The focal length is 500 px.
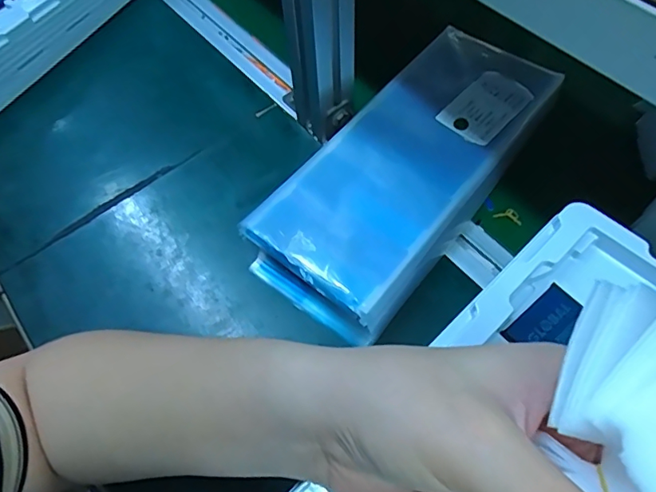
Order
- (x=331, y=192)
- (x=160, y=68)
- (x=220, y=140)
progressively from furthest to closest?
(x=160, y=68)
(x=220, y=140)
(x=331, y=192)

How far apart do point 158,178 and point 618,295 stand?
16.44 inches

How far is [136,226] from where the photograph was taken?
0.43 meters

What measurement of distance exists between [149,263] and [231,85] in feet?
0.71

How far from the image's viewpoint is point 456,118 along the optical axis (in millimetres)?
429

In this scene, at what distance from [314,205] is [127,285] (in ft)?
0.55

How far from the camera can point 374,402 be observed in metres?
0.16

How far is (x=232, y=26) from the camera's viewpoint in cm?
56.6

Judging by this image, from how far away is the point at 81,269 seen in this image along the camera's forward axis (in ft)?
1.36

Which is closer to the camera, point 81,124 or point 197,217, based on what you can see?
point 197,217

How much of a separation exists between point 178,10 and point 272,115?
22.4 centimetres

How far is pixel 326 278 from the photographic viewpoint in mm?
361

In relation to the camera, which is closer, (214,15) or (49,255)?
(49,255)

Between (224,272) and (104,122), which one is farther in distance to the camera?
(104,122)

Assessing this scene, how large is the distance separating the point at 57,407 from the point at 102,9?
488mm

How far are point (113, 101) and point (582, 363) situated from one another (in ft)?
1.77

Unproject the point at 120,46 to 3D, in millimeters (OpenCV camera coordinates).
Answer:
(-243, -233, 580)

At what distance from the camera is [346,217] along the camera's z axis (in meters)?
0.39

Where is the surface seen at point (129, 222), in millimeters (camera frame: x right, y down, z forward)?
(-174, -21, 435)

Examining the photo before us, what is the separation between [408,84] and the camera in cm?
44.8

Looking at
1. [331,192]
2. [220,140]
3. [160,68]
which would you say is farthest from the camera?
[160,68]

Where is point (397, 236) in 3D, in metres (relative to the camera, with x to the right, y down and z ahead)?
(0.053, -0.008, 0.377)

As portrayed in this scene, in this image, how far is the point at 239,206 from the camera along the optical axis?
44.3 centimetres
